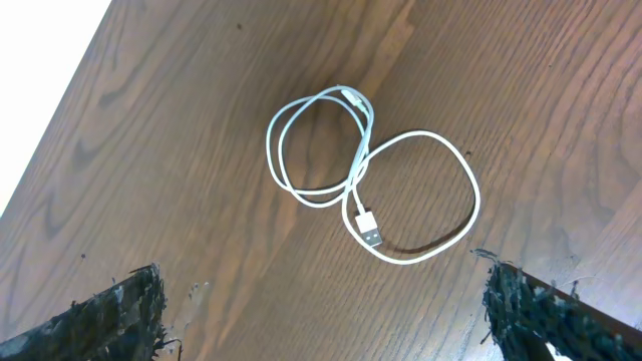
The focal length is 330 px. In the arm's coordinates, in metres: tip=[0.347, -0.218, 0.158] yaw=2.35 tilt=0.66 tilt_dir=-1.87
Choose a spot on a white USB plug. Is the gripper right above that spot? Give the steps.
White USB plug: at (368, 230)
Spot straight below the gripper: (393, 253)
Gap right in the image ≈ -0.018 m
Gap up in the image ≈ 0.018 m
Image right, in the arm's axes = (cos(yaw), sin(yaw)) = (cos(2.35), sin(2.35)) = (-0.703, 0.711)
Image up, in the arm's axes = (-sin(yaw), cos(yaw)) = (-0.711, -0.703)
Move = gap right × image right + gap up × image up = -0.018 × (-0.703, 0.711) + 0.018 × (-0.711, -0.703) = (0.000, -0.025) m
Goal = tip + move = (0.347, -0.218) + (0.000, -0.025) = (0.347, -0.243) m
Distance to move = √(0.000² + (-0.025)²) = 0.025 m
Lined up (within 0.02 m)? 0.025 ≥ 0.02, so no
